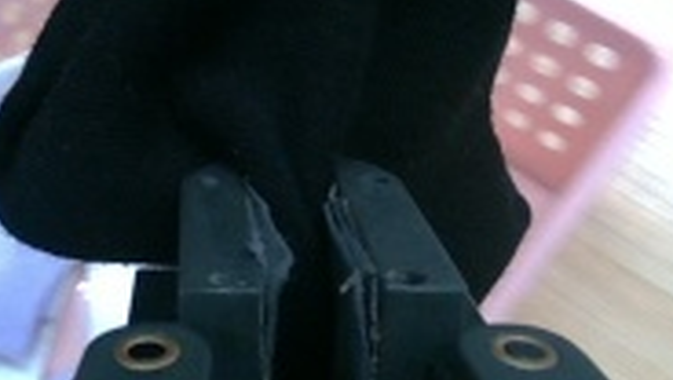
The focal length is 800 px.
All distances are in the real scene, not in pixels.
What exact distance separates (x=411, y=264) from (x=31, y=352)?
0.23m

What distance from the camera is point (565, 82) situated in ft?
0.97

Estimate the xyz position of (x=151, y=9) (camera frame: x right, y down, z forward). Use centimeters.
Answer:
(-2.2, -2.2, 9.2)

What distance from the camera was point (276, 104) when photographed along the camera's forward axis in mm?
97

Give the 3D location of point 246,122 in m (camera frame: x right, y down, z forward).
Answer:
(-0.011, -0.008, 0.095)

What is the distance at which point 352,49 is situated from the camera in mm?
97

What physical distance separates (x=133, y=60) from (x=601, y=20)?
0.688 feet

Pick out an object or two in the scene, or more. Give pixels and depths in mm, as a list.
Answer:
- black sock (301,16): 96 mm

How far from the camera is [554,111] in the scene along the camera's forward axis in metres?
0.30

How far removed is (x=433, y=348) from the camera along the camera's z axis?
77 mm

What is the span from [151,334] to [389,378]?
0.075 ft

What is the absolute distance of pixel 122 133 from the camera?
9.9 centimetres

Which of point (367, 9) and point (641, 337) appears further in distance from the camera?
point (641, 337)

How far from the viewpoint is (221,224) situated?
8.6 cm

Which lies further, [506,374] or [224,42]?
[224,42]

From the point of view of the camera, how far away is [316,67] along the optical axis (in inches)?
3.80

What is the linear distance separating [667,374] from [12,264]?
23.2 cm
